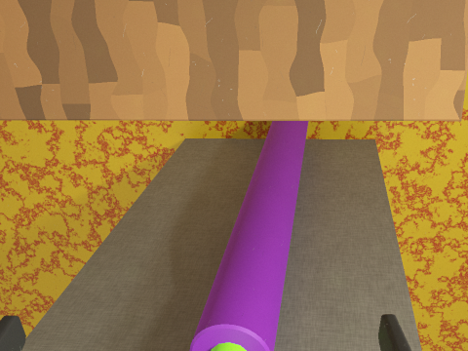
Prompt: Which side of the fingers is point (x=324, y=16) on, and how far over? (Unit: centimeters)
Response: 6.2 to the right

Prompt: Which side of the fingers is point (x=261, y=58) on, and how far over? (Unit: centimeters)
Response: 1.2 to the right

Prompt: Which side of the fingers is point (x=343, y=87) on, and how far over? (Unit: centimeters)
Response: 8.1 to the right

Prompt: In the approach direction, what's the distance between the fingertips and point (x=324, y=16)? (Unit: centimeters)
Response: 32.4

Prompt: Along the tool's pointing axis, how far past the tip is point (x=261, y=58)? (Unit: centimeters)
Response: 32.5

